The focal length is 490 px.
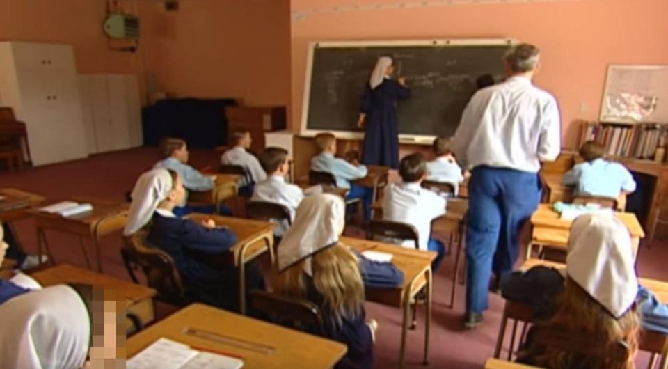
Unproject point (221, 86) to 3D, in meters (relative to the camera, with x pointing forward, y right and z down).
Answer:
(10.39, -2.40, -2.09)

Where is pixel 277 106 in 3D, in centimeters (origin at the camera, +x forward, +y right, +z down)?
(937, -109, -149)

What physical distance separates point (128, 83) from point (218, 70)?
184 cm

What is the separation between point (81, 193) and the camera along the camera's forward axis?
6.45m

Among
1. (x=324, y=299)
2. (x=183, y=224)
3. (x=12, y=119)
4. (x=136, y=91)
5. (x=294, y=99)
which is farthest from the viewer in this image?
(x=136, y=91)

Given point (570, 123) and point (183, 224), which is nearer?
point (183, 224)

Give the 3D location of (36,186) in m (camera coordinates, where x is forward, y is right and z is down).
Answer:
(6.85, -4.18, 0.03)

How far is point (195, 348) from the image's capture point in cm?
147

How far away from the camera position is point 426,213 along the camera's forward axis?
9.98 feet

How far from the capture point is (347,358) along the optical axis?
79.0 inches

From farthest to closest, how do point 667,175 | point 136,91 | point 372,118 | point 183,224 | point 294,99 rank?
point 136,91, point 294,99, point 372,118, point 667,175, point 183,224

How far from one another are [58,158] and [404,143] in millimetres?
6428

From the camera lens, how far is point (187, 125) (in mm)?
9977

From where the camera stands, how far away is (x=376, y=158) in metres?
5.71

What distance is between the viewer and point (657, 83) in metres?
4.78

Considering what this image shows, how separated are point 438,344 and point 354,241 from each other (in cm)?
85

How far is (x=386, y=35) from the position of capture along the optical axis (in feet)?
19.2

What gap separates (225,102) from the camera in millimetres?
9977

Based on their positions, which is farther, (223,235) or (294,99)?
(294,99)

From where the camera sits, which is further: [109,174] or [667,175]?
[109,174]

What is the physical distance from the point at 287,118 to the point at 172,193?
23.4ft

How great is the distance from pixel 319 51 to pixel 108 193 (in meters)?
3.34

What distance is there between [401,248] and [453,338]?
2.65ft
